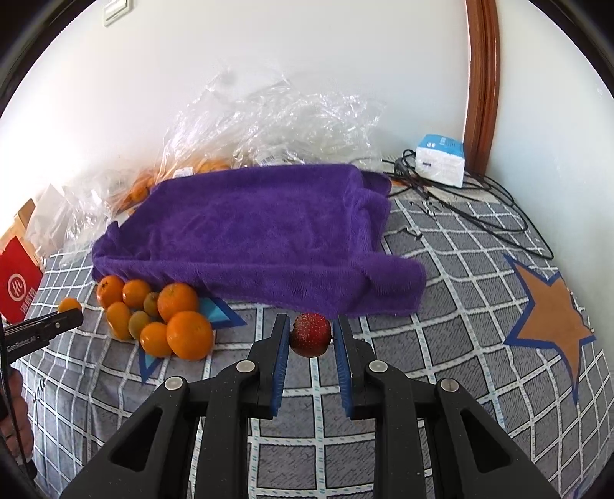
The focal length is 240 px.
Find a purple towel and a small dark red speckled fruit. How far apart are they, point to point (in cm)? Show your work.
Purple towel: at (282, 236), depth ≈ 25.8 cm
Small dark red speckled fruit: at (310, 336), depth ≈ 10.7 cm
Offset in the image plane ≈ 7.0 cm
Depth offset = 25.8 − 10.7 = 15.1 cm
Distance = √(offset in the image plane² + depth offset²) = √(7.0² + 15.1²) = 16.6 cm
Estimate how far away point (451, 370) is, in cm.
14.1
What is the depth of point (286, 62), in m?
0.335
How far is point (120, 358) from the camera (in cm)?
15.8
